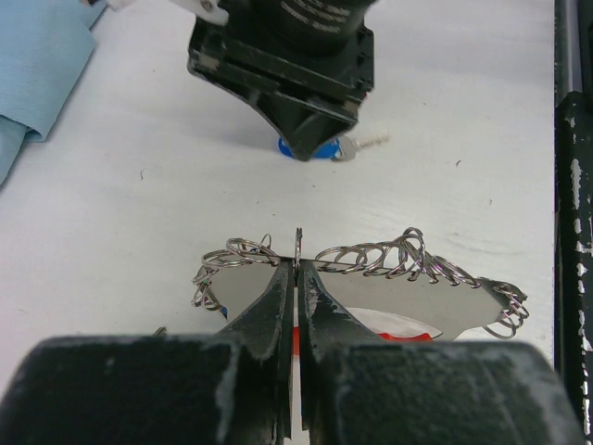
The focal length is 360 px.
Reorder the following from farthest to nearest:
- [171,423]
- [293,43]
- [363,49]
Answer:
[363,49] > [293,43] > [171,423]

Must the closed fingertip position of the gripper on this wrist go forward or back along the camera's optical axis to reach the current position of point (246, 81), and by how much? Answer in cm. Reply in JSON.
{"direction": "forward", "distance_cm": 3.6}

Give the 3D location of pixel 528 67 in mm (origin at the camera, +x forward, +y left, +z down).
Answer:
(330, -209, -143)

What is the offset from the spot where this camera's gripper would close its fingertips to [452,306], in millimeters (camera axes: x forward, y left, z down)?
(19, -72, 20)

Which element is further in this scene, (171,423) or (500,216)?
(500,216)

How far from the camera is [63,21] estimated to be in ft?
1.061

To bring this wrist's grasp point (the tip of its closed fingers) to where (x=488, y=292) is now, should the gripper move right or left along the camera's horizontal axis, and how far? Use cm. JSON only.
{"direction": "right", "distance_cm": 8.6}

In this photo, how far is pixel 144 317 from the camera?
0.750ft

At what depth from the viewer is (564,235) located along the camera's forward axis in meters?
0.248

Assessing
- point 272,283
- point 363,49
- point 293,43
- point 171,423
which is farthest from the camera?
point 363,49

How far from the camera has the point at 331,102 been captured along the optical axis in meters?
0.202

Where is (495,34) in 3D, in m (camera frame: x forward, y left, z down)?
(0.353, -0.191, -0.185)

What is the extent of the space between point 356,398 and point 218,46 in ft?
0.584

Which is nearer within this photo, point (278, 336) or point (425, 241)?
point (278, 336)

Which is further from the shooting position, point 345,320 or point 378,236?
point 378,236

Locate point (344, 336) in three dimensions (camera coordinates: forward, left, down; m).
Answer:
(0.075, -0.009, 0.024)

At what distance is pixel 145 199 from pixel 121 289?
71 millimetres

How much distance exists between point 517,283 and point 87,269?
0.287m

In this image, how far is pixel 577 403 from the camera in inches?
7.77

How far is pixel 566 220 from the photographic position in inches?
9.97

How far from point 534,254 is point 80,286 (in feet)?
1.004

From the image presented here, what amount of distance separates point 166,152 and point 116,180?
0.044 meters

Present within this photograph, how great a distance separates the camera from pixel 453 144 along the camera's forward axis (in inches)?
11.35

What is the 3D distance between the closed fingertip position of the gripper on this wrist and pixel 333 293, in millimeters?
24

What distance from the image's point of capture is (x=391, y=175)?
0.903ft

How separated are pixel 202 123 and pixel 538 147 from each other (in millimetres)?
276

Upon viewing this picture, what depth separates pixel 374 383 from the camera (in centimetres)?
3.1
